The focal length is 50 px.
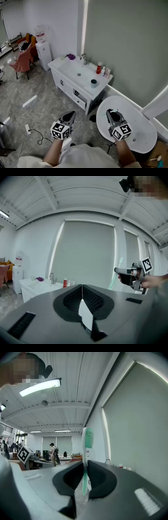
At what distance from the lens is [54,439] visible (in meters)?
5.080

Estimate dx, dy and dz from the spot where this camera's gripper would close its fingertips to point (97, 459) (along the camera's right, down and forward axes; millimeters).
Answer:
(480, 800, 1506)

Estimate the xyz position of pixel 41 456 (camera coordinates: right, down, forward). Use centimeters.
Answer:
(-446.8, 215.8, 413.6)

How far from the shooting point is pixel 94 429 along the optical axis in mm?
1908

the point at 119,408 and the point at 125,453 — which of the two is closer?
the point at 125,453

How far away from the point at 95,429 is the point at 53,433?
4.998m

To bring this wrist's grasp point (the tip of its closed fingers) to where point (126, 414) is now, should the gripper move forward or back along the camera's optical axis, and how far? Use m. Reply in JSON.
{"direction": "forward", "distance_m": 0.605}

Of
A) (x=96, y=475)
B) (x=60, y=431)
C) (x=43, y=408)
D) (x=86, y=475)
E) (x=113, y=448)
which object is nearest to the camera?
(x=96, y=475)

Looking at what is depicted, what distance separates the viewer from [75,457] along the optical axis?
16.460 ft

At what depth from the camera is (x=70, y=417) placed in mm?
2699

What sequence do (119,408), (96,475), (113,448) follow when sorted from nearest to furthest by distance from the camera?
(96,475) → (119,408) → (113,448)

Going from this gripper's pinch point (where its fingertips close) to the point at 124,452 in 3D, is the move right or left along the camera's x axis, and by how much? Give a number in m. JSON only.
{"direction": "right", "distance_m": 0.791}

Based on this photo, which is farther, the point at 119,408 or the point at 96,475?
the point at 119,408

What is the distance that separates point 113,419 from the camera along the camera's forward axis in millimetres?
1100

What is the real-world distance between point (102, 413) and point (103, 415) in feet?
0.218

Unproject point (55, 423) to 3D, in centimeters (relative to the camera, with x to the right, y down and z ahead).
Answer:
(-213.3, -88.6, 335.8)

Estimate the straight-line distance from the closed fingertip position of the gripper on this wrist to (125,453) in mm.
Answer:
1058

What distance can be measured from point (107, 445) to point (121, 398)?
117.6 cm

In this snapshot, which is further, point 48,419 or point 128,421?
point 48,419

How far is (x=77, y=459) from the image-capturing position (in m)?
2.226

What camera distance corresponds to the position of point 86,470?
99 mm

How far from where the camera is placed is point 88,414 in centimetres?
217.8

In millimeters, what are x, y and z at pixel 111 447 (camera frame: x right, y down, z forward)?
(713, 300, 1192)

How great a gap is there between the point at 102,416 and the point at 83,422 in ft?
6.665

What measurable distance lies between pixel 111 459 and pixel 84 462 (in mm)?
1369

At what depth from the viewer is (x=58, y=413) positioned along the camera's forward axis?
2249 millimetres

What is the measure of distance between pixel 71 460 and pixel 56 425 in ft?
9.520
